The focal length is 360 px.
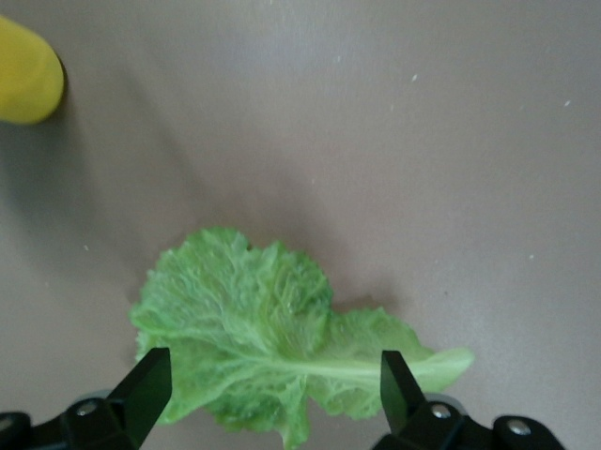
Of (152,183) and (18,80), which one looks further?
(152,183)

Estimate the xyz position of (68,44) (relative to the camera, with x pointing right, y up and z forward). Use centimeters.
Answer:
(-12.3, 9.6, 18.9)

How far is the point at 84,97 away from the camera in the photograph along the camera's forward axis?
0.192m

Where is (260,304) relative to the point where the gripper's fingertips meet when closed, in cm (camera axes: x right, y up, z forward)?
(-1.1, 2.0, 2.3)

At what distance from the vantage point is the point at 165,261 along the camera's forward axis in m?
0.198

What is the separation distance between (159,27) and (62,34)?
2.02 inches

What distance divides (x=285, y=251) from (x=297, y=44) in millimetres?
107

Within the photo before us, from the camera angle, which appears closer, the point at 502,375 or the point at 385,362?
the point at 385,362

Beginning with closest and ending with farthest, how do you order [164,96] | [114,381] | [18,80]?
[18,80] → [164,96] → [114,381]

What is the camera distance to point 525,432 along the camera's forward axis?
0.303 feet

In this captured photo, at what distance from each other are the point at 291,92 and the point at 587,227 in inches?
6.82

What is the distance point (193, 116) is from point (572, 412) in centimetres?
26.9

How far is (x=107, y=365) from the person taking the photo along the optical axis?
0.212 meters

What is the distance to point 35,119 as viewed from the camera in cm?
18.7

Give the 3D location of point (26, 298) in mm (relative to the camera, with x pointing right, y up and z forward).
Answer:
(-160, -42, 208)

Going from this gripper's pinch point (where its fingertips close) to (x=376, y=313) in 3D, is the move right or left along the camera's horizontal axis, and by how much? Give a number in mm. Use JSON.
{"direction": "right", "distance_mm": 51}

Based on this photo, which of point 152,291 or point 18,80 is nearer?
point 18,80

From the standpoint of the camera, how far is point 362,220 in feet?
0.643

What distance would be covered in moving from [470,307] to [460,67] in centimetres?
12.8

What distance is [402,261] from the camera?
0.198m

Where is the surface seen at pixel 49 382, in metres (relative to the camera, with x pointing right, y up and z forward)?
(-0.152, -0.094, 0.215)

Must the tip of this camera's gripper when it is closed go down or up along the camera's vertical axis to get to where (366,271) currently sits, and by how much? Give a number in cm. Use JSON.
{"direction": "up", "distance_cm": 3.5}

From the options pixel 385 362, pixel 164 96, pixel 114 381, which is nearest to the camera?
pixel 385 362

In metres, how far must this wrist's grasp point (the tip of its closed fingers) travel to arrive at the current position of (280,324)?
0.028

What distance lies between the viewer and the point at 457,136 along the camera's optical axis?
7.42 inches

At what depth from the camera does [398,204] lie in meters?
0.194

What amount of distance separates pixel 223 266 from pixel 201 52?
112 millimetres
